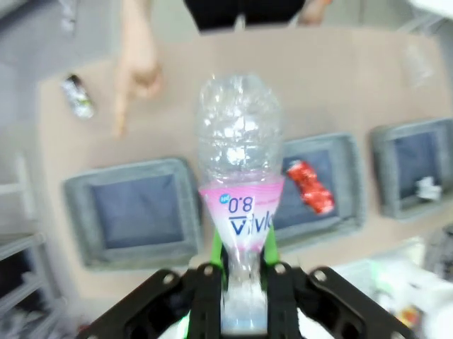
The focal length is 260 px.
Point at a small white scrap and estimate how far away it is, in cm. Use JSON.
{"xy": [428, 191], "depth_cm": 54.2}
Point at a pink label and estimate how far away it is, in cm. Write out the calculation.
Location: (243, 210)
Endpoints: (241, 185), (249, 249)
Apparent size = sqrt((249 - 241)^2 + (249 - 185)^2) = 64 px
True size: about 3.0 cm
Depth = focal length * true size / apparent size = 260 * 3.0 / 64 = 12.2 cm
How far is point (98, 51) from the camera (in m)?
1.381
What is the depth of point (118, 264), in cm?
53.2
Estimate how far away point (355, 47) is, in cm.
55.0
